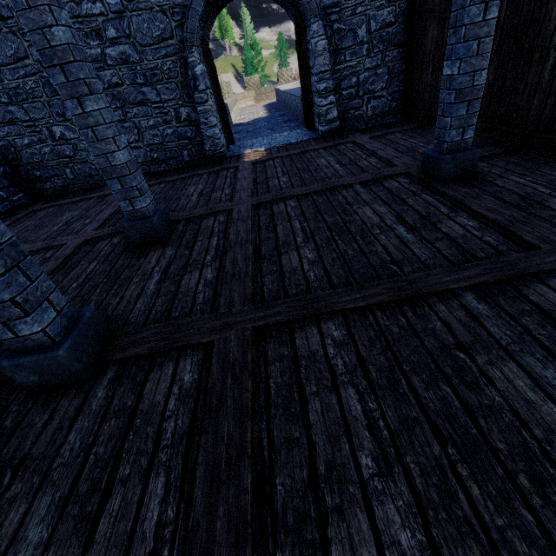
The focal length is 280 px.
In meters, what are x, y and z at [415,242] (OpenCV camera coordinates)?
(1.48, -0.38, 2.99)

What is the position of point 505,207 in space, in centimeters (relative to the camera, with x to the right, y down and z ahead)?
(259, -81, 317)

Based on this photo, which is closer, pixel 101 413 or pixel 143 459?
pixel 143 459

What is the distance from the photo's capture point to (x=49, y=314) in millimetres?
2074

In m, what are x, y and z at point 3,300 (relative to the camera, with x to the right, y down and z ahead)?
(-1.80, 0.15, 1.82)

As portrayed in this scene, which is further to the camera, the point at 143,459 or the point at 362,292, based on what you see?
the point at 362,292

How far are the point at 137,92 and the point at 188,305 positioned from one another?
7339 millimetres

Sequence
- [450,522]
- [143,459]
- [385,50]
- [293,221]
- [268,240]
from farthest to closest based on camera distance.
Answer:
[385,50] → [293,221] → [268,240] → [143,459] → [450,522]

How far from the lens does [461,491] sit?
1.30 m

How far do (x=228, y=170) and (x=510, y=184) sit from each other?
5.74 meters

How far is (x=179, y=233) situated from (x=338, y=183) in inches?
109

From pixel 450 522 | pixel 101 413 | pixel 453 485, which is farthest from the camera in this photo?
pixel 101 413

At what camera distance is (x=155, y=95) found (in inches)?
289

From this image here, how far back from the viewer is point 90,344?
2330 mm

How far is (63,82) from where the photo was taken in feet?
10.2

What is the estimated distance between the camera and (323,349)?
2.10 m

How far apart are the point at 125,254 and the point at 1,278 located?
2405mm

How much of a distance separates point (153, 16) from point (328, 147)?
5.07 m

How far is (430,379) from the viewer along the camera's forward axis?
176 centimetres

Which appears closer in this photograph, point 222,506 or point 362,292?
point 222,506

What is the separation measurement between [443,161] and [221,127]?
21.2 feet

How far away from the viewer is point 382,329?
215 centimetres

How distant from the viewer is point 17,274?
6.21 ft
